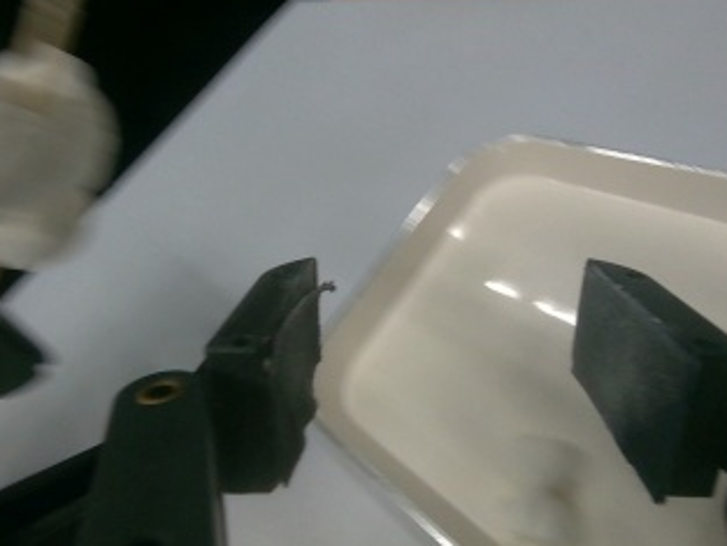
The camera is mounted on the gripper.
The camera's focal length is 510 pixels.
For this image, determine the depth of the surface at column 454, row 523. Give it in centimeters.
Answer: It's roughly 16.0 centimeters from the lens.
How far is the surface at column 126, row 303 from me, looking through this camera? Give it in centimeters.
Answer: I'd estimate 34.4 centimeters.
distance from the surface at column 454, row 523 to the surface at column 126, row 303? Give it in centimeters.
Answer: My estimate is 26.7 centimeters.
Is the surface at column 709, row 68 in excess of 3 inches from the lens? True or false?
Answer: True.
